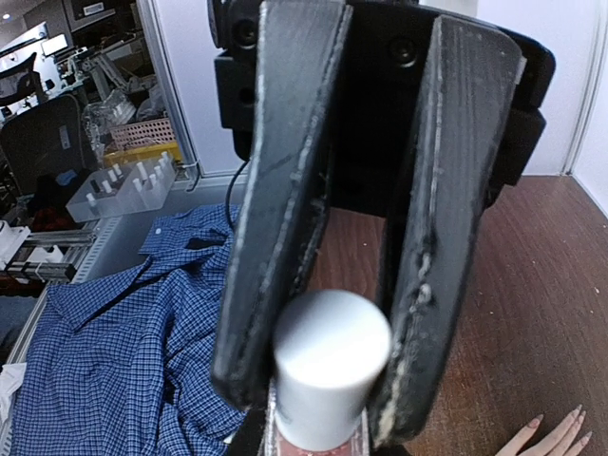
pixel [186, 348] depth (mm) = 406
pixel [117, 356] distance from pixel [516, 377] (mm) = 576
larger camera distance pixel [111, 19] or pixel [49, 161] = pixel [111, 19]
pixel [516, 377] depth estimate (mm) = 341
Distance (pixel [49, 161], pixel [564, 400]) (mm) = 1677
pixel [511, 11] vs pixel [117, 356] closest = pixel [117, 356]
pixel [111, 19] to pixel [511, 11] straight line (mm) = 4448
